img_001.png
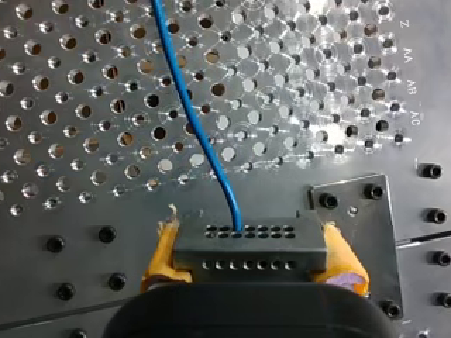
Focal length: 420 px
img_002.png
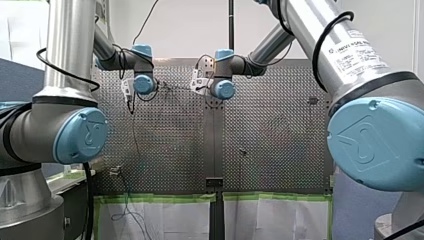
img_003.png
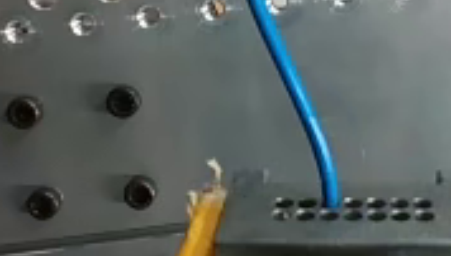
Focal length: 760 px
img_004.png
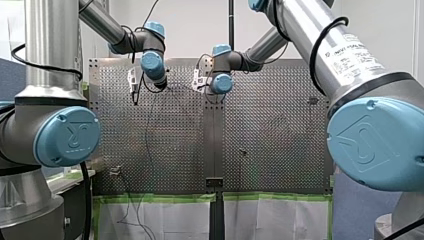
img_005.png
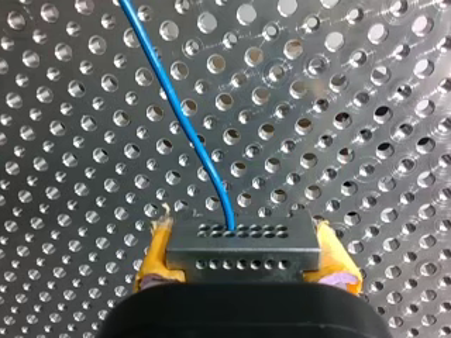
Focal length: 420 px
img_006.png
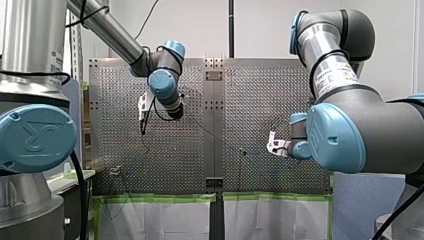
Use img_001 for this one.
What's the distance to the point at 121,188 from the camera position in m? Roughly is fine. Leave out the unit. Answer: 0.26
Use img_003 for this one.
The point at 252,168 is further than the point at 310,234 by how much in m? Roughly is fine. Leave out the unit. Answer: 0.14
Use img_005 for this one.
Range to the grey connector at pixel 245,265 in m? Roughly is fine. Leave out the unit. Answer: 0.11
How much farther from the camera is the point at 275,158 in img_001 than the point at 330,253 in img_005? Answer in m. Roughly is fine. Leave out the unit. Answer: 0.15
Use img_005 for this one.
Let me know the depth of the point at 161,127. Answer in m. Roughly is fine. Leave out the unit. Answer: 0.24
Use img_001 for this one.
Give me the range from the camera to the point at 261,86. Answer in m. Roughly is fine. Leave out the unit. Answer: 0.26
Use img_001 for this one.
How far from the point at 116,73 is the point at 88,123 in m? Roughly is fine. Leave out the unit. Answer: 0.03
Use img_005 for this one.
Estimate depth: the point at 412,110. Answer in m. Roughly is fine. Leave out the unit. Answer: 0.21
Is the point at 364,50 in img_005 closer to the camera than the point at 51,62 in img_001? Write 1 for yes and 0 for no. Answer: 1
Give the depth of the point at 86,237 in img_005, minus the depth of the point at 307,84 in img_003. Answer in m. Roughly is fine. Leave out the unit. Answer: 0.04
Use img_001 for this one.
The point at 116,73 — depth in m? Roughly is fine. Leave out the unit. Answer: 0.26
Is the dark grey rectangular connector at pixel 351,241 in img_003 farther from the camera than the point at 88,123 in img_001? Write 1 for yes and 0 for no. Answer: 0
